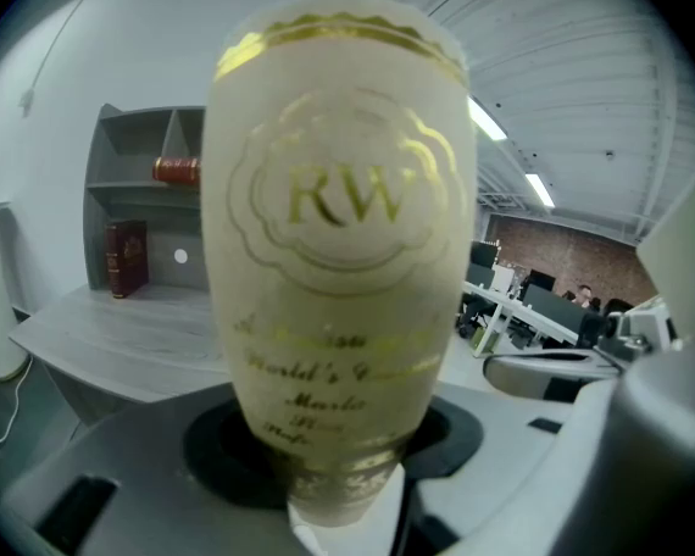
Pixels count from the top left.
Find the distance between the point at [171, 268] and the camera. ~488 millimeters
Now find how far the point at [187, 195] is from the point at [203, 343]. ~450 millimeters
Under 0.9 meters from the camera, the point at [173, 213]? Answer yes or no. Yes
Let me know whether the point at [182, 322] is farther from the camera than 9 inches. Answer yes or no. Yes
